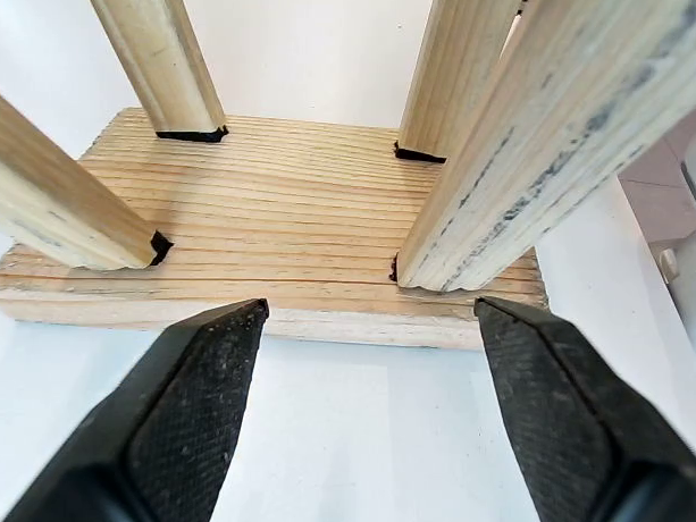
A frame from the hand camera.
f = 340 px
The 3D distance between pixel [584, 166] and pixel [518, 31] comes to 3.3 cm.
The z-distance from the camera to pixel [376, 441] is 13.3 cm.
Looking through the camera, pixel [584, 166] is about 8.0 cm away.
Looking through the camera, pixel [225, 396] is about 7.4 cm away.
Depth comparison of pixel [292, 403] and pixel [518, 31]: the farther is pixel [292, 403].
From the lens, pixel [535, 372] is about 6.5 cm away.
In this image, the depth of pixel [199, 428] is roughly 6.2 cm.
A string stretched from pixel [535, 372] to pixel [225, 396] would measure 6.4 cm.
